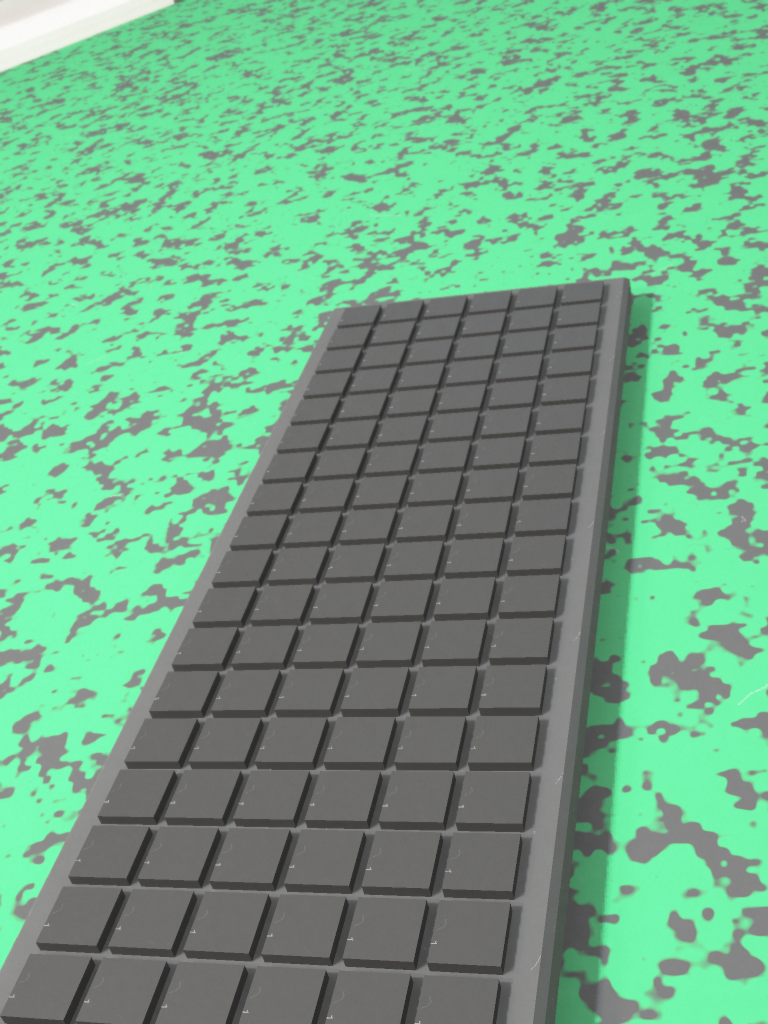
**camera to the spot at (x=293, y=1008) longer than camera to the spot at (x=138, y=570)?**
No

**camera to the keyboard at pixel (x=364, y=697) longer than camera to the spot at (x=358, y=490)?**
No

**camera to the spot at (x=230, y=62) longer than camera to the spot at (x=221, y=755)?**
Yes

